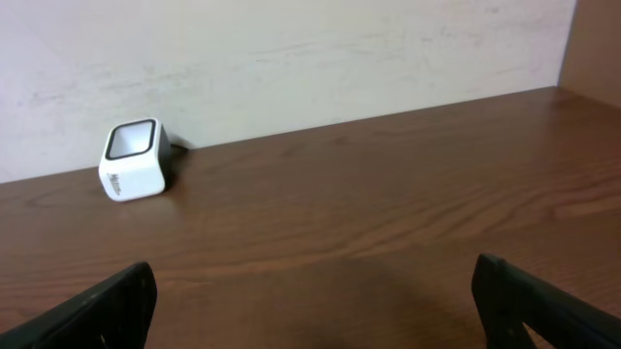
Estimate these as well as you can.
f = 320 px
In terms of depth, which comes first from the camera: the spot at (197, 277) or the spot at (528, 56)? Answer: The spot at (197, 277) is nearer.
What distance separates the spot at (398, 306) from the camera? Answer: That's 26.1 centimeters.
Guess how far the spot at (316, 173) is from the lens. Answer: About 46.2 centimeters from the camera.
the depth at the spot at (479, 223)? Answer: The depth is 32.9 centimeters.
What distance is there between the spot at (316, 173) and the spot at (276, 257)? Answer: Roughly 16.6 centimeters.
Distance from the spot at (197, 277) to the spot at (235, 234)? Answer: roughly 6.7 centimeters
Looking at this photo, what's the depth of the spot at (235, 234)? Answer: The depth is 37.1 centimeters.
